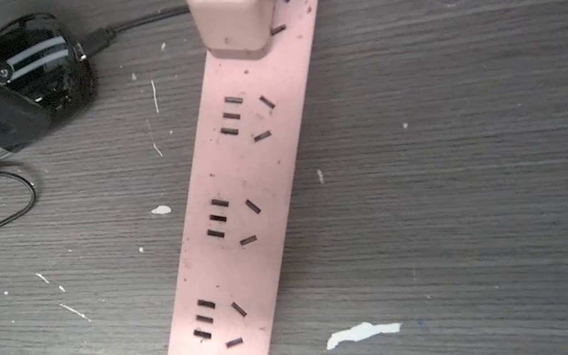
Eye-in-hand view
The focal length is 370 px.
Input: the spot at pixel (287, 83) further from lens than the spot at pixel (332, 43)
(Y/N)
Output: N
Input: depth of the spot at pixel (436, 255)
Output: 188 mm
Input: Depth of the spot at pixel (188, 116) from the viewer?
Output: 193 mm
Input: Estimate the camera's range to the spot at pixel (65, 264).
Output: 186 mm
